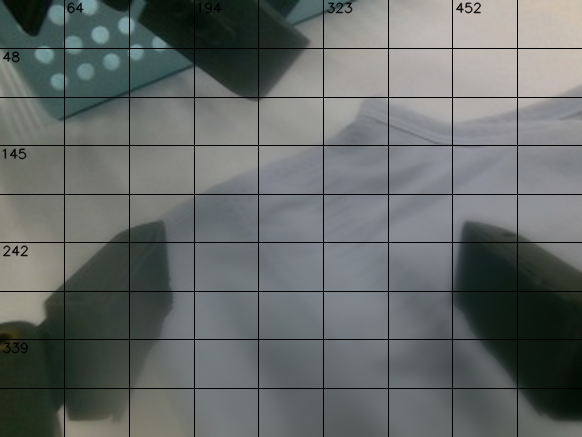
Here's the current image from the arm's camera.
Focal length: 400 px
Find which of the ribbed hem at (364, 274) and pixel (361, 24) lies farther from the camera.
pixel (361, 24)
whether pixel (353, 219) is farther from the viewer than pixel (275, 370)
yes
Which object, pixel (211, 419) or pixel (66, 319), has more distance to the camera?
pixel (211, 419)
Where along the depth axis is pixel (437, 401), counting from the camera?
approx. 11.9 centimetres
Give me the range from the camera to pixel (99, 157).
approx. 20.4 centimetres
